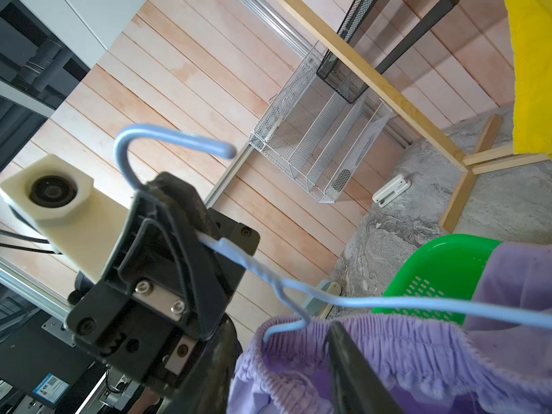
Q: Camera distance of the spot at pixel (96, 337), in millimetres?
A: 115
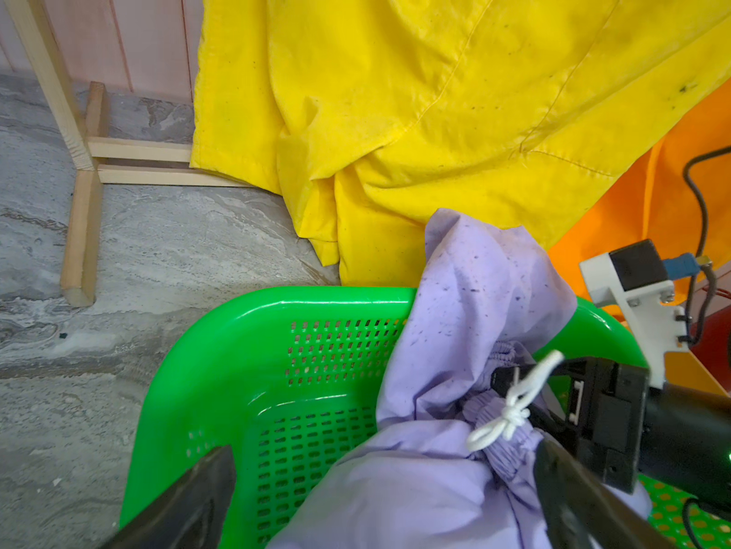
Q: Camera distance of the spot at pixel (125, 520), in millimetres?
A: 116
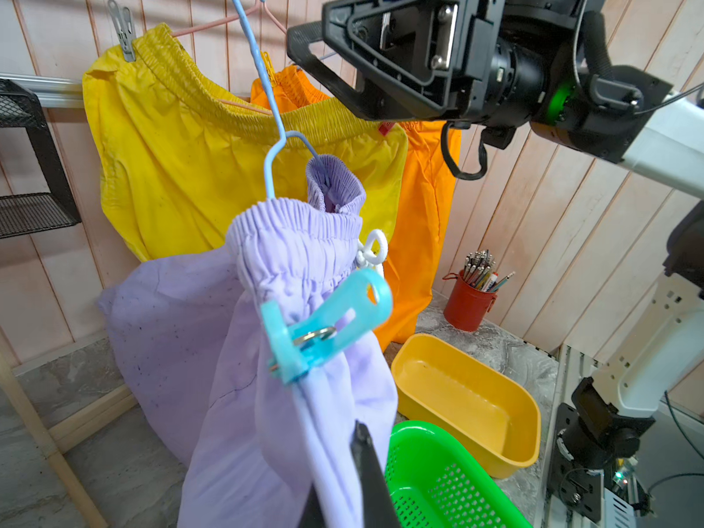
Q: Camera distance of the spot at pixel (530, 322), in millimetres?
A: 804
